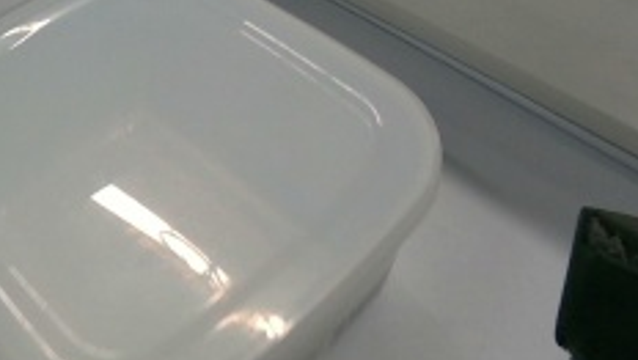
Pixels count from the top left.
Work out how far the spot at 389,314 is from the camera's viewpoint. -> The z-distance from the camera to the spot at 389,314 is 7.4in.
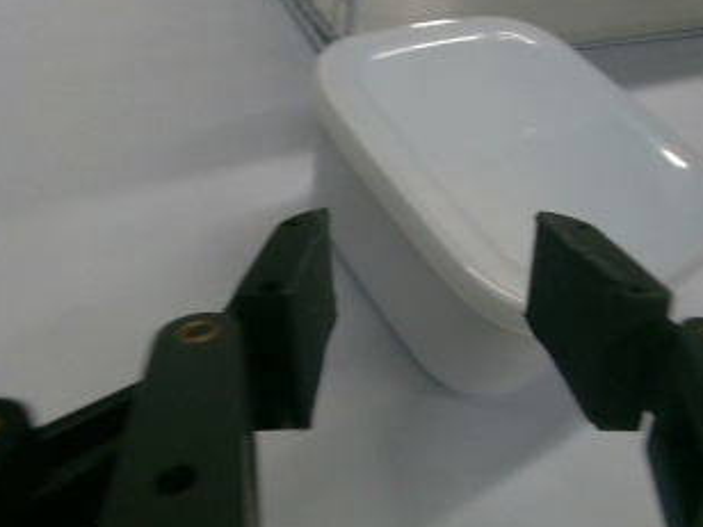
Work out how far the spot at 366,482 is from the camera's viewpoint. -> The z-distance from the camera to the spot at 366,482 is 5.8in.
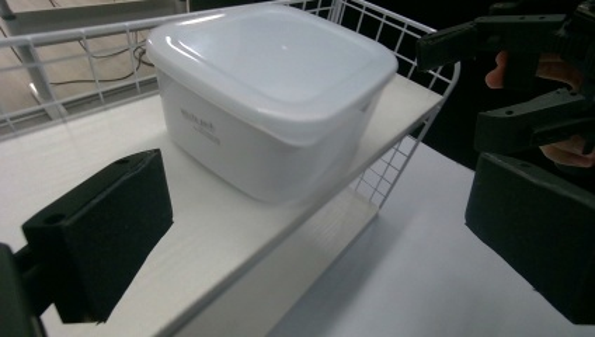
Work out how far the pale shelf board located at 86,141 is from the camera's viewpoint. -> The z-distance from the camera to the pale shelf board located at 86,141 is 7.3in.
